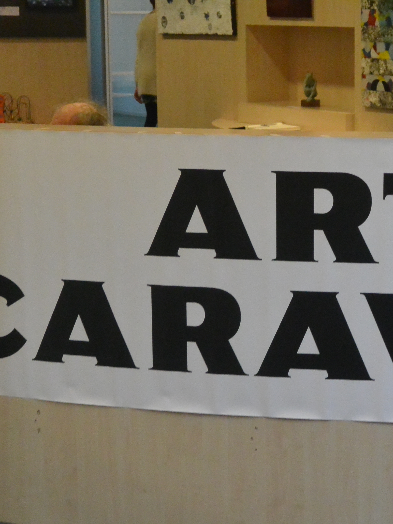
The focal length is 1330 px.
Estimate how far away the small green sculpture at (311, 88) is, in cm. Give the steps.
Edges: (310, 72), (310, 107)
True size: about 19.0 cm
Size in pixels = 107 - 72 = 35 px
Depth = focal length * true size / size in pixels = 1330 * 19.0 / 35 = 722.0 cm
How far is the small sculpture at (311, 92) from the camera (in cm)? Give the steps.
Edges: (310, 72), (310, 107)
True size: about 19.0 cm
Size in pixels = 107 - 72 = 35 px
Depth = focal length * true size / size in pixels = 1330 * 19.0 / 35 = 722.0 cm
